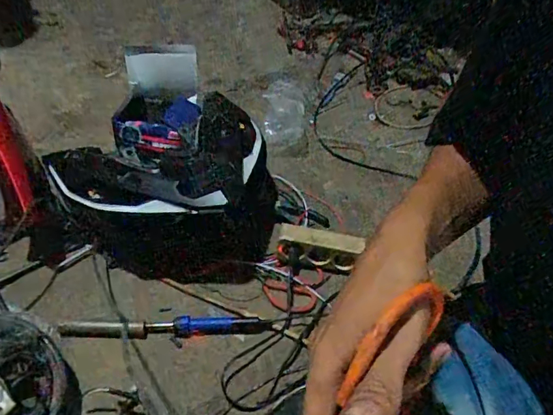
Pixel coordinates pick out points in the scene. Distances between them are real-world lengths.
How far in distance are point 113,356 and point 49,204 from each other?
0.287 metres

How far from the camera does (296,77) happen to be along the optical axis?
44.50 inches

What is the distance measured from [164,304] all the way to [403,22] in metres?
0.975

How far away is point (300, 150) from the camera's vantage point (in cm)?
100.2

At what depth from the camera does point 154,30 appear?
1.220 meters

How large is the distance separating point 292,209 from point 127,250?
0.314 metres

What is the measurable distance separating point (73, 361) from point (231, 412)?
0.246m

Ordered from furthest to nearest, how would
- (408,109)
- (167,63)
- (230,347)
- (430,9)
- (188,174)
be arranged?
(430,9)
(408,109)
(167,63)
(188,174)
(230,347)

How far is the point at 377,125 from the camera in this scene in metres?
1.067

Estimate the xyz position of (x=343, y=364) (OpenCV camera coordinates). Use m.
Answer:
(0.039, 0.091, 0.260)

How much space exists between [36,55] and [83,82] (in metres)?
0.119

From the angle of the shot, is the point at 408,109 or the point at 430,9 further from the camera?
the point at 430,9

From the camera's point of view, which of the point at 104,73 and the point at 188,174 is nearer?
the point at 188,174

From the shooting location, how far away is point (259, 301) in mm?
753

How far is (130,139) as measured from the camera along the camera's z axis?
0.955 m

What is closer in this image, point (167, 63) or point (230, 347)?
point (230, 347)

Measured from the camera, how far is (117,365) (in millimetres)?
673

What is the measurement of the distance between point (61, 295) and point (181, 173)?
0.279 metres

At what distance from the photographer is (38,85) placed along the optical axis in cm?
112.2

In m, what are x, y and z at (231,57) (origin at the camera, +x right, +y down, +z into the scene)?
(-0.123, -0.412, 1.237)

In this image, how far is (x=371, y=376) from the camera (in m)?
0.228

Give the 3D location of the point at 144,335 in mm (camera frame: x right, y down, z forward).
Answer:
(-205, 198, 698)

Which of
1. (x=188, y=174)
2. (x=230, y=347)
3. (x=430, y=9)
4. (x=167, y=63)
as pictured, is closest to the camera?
(x=230, y=347)
